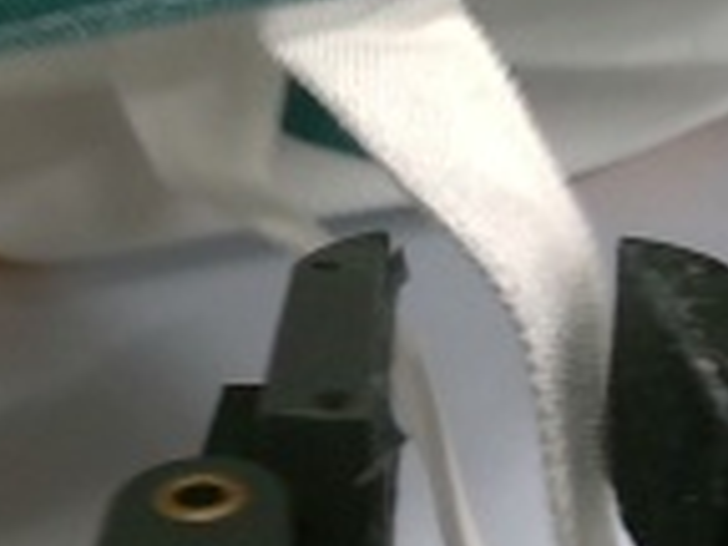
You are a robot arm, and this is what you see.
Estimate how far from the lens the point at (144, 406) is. 16.6 cm
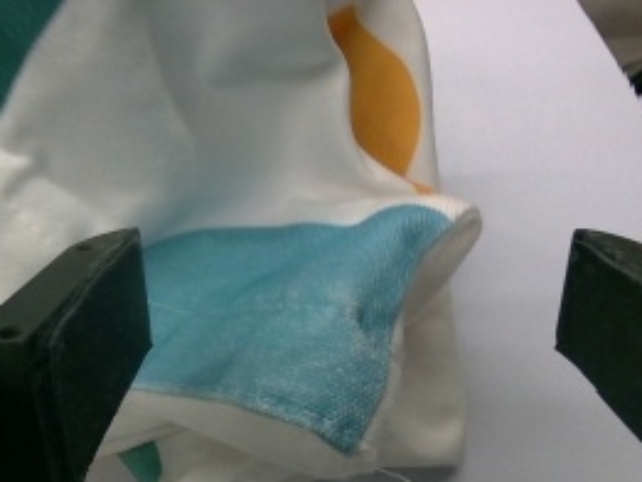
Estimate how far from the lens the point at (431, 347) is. 16.9 cm
